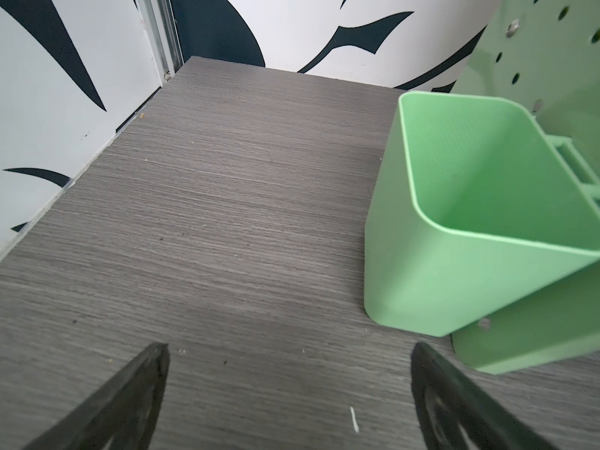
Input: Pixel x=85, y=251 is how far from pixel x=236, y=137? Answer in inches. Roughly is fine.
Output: 7
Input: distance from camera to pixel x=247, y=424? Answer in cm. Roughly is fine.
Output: 13
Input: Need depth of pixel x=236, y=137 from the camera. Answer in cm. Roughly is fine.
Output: 27
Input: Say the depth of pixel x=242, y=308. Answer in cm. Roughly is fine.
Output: 17
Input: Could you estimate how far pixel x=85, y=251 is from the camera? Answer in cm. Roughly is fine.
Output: 18
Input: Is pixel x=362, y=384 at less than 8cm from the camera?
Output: No.
